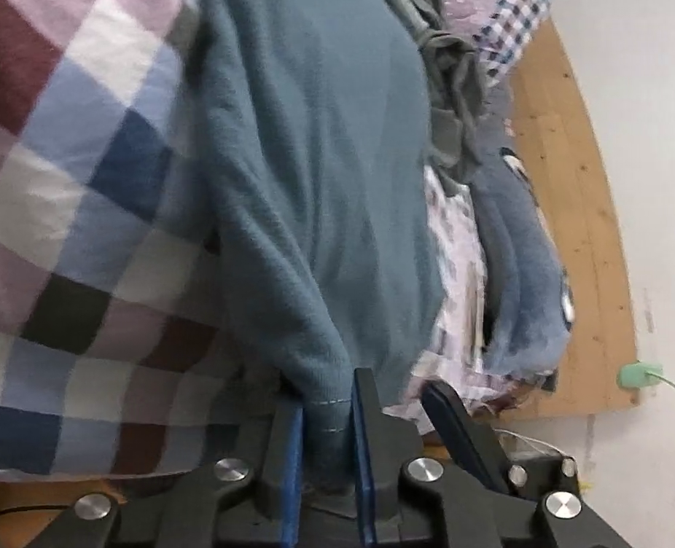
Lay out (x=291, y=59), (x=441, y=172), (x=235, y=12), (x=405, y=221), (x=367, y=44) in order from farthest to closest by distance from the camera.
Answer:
1. (x=441, y=172)
2. (x=405, y=221)
3. (x=367, y=44)
4. (x=291, y=59)
5. (x=235, y=12)

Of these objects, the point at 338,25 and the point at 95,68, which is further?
the point at 338,25

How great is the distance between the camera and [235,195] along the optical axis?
0.418 feet

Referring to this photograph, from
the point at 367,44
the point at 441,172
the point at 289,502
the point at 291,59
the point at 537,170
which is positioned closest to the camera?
the point at 289,502

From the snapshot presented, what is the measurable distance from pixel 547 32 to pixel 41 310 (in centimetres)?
171.5

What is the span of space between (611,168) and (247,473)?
1.449 m

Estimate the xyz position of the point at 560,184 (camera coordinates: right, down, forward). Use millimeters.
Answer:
(655, -260, 1179)

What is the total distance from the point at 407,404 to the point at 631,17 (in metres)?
1.781

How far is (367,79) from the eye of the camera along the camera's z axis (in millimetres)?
222

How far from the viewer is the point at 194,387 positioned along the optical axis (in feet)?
0.592

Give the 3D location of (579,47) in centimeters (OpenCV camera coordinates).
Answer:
(89.6, -82.5, 131.7)

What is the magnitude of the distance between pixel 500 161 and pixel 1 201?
3.398 feet

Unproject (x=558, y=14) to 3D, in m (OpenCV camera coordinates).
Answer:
(0.870, -1.003, 1.384)

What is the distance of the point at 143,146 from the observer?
117 mm

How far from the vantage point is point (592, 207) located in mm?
1134

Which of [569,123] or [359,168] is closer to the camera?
[359,168]

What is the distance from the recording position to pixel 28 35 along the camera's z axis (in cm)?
7.8

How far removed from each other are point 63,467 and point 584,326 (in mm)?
1200

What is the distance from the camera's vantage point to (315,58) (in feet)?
0.565

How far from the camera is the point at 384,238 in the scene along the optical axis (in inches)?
9.87

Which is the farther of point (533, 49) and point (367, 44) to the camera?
point (533, 49)

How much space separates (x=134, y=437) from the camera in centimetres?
15.6

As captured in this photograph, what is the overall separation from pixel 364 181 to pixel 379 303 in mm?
68
